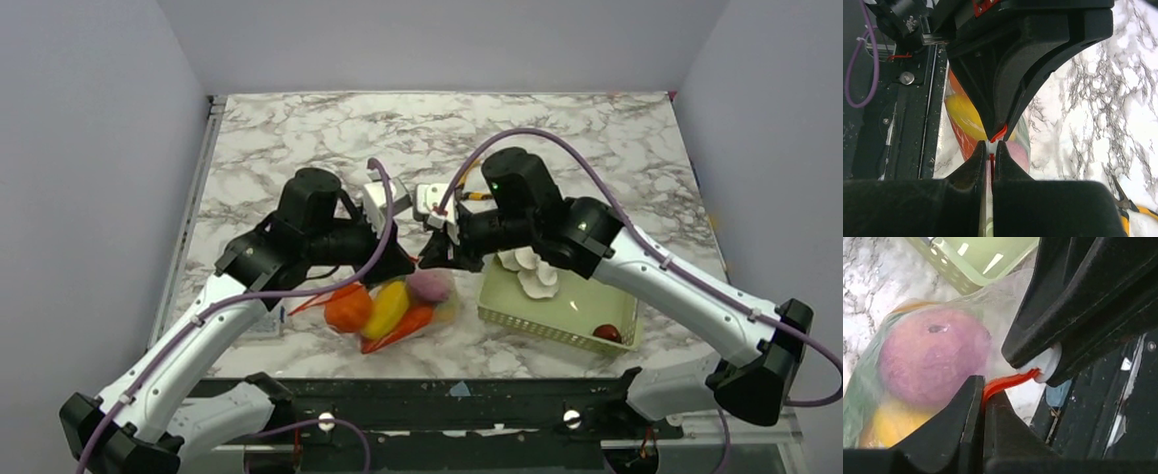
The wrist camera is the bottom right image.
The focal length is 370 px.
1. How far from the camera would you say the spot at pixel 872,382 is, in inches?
9.0 inches.
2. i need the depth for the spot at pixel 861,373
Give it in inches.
9.2 inches.
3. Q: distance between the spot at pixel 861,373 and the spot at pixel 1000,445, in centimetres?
17.3 centimetres.
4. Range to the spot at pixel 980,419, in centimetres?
10.5 centimetres.
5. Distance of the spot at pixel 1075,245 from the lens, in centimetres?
10.0 centimetres.
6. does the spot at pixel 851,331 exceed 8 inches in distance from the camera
Yes.
